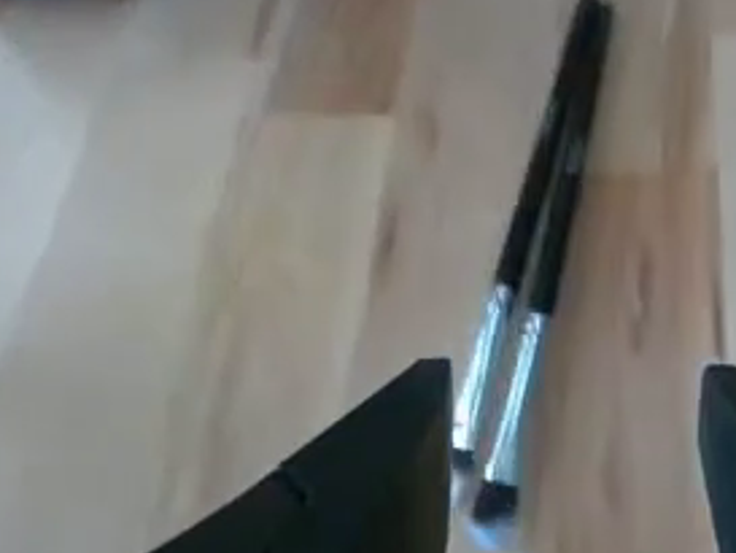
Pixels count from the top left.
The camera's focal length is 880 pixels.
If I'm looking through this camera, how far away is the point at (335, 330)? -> 22 cm from the camera.
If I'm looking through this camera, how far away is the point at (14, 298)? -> 24 cm from the camera.
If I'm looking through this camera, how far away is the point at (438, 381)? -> 10 cm from the camera.
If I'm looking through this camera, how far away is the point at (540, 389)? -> 20 cm from the camera.
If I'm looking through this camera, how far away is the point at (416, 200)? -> 23 cm from the camera.
